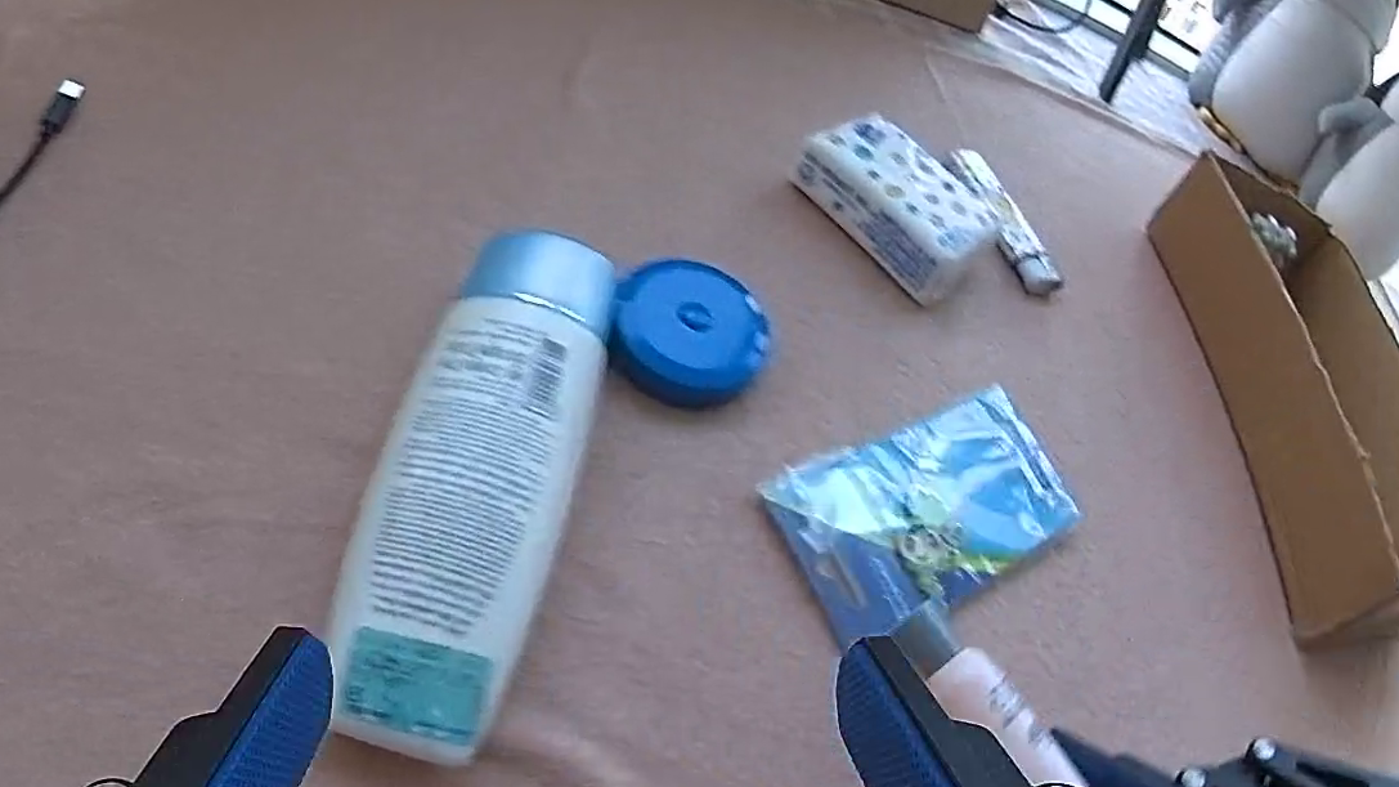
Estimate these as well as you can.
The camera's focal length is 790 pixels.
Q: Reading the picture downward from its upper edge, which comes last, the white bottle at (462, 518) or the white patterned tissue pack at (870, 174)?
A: The white bottle
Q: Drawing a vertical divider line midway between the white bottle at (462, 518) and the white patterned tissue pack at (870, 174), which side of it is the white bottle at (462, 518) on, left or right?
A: Left
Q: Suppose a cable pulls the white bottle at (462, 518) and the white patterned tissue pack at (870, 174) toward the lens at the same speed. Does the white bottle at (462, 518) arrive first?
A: Yes
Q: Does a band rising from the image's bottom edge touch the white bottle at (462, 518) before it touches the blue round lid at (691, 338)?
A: Yes
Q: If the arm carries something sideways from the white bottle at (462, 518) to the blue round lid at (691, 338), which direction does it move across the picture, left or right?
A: Right
